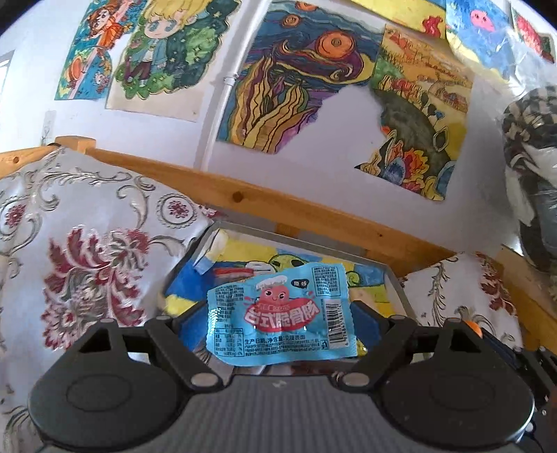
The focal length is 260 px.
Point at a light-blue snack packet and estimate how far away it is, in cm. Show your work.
Pixel: (295, 313)
Endpoints: (275, 273), (283, 362)
Span in the image = sqrt((283 - 275)**2 + (362 - 273)**2) = 89 px
True span ~ 5.4 cm
Distance from the camera = focal length * true span / span in the image = 260 * 5.4 / 89 = 15.8 cm
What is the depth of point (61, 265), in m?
0.226
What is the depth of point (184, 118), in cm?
48.0
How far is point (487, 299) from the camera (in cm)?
32.3
